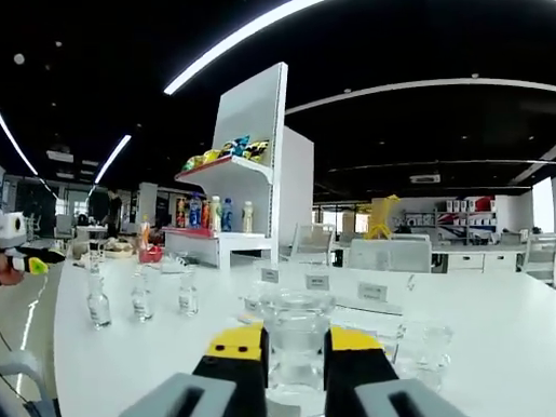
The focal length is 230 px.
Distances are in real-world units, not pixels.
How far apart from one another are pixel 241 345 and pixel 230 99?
191.5 cm

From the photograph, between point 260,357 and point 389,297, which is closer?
point 260,357

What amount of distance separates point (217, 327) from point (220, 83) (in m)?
3.127

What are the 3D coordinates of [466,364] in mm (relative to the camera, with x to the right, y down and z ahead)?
(268, 228, 182)

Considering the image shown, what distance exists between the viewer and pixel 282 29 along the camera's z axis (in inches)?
73.37

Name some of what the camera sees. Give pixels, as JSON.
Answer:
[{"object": "clear glass bottle", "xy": [295, 358]}]

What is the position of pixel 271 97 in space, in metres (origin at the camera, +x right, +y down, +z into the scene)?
(-0.053, -0.722, 1.364)

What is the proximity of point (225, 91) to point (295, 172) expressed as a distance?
1674 millimetres

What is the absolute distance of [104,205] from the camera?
5.581 meters

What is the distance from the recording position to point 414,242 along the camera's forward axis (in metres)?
0.992

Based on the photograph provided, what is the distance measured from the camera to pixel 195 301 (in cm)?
45.6

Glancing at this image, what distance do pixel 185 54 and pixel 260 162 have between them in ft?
6.407

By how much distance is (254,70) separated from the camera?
2523 millimetres

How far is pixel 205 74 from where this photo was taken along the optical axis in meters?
2.530

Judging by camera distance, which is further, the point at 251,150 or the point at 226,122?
the point at 226,122

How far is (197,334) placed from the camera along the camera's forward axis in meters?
0.350

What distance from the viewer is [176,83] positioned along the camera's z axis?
2199 millimetres

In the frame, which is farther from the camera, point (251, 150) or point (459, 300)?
point (251, 150)
